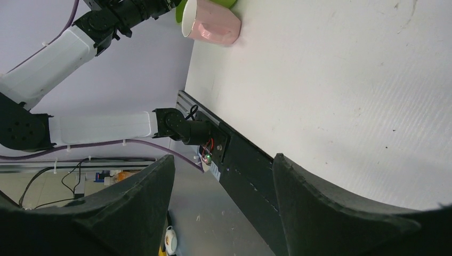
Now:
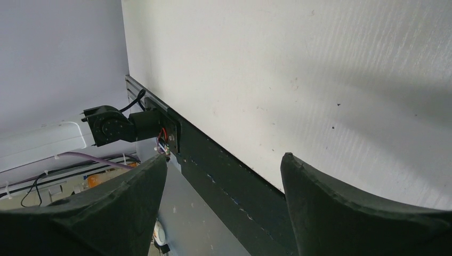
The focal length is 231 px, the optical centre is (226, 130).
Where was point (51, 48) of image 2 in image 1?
[130, 56]
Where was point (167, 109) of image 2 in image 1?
[219, 123]
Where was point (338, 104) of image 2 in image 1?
[394, 130]
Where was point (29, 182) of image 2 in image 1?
[74, 163]
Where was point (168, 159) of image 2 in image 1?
[207, 167]
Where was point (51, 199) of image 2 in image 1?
[85, 185]
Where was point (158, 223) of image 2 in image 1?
[172, 231]
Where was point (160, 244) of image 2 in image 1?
[170, 252]
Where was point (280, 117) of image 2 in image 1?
[338, 136]
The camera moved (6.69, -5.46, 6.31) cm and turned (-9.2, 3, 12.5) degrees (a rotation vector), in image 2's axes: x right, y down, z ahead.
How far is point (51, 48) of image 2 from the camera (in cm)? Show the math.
Same point in image 1: (130, 56)
Lens distortion: small
Without the rotation = (130, 56) rotated by (9.2, -3, -12.5) degrees = (90, 37)
Disparity in x = 90 - 51 = 39 px
Pixels from centre = 90 - 226 = -136 px
Depth = (focal length * move right - pixels from centre * move ahead) / disparity = (231 * 6.69 - (-136) * 6.31) / 39 = (1545.39 - (-858.16)) / 39 = 2403.55 / 39 = 61.6 cm
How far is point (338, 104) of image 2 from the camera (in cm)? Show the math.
Same point in image 1: (394, 130)
Lens distortion: small
Without the rotation = (394, 130) rotated by (9.2, -3, -12.5) degrees = (372, 59)
Disparity in y = 59 - 104 = -45 px
Pixels from centre = 59 - 130 = -71 px
Depth = (focal length * move down - pixels from centre * move ahead) / disparity = (231 * (-5.46) - (-71) * 6.31) / (-45) = (-1261.26 - (-448.01)) / (-45) = -813.25 / (-45) = 18.1 cm
